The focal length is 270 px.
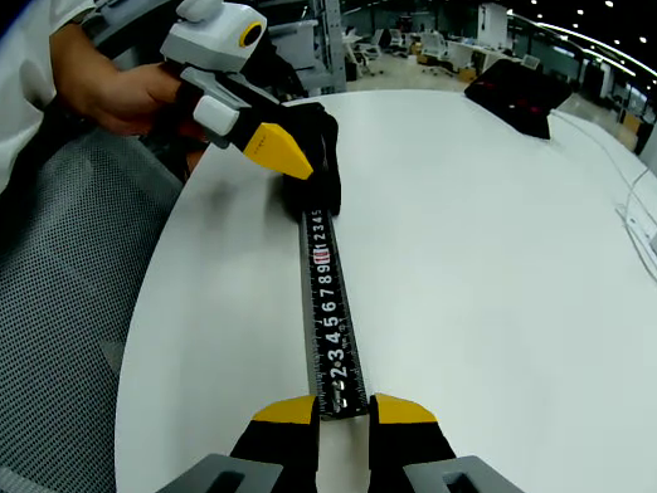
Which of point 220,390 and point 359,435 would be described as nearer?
point 359,435

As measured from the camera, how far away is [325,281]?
0.159 metres

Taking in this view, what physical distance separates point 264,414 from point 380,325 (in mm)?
92

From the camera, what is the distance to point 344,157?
0.276m

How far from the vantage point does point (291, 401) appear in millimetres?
89

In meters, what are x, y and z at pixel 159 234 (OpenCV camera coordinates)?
(-0.205, -0.017, 0.275)

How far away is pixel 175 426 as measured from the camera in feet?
0.384

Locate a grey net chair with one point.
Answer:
[40,322]

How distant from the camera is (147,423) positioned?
117 mm

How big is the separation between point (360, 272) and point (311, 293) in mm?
42

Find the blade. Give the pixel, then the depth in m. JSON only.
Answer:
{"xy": [331, 308], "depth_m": 0.143}

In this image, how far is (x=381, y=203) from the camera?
0.728 ft

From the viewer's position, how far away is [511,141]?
292 millimetres

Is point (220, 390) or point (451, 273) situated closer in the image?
point (220, 390)

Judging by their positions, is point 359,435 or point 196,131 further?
point 196,131

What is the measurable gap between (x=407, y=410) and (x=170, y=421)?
0.144 meters

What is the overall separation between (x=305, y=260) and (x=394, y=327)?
0.079m

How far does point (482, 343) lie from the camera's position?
0.440 ft

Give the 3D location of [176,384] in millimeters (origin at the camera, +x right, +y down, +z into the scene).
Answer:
(-101, 87, 136)
